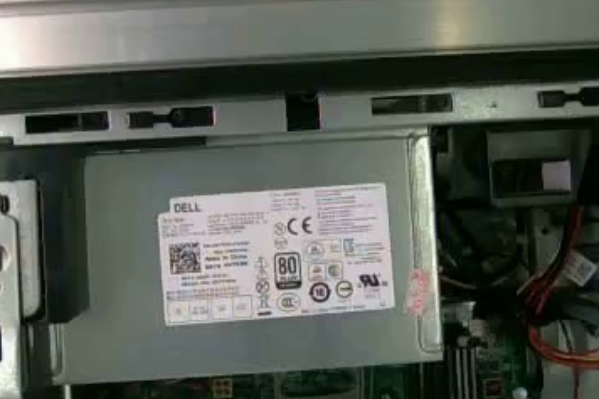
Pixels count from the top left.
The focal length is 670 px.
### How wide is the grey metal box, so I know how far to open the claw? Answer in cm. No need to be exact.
Around 8 cm, I'd say.

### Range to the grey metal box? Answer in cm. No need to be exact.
It's 22 cm away.

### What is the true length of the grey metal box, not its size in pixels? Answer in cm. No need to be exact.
Somewhere around 12 cm.

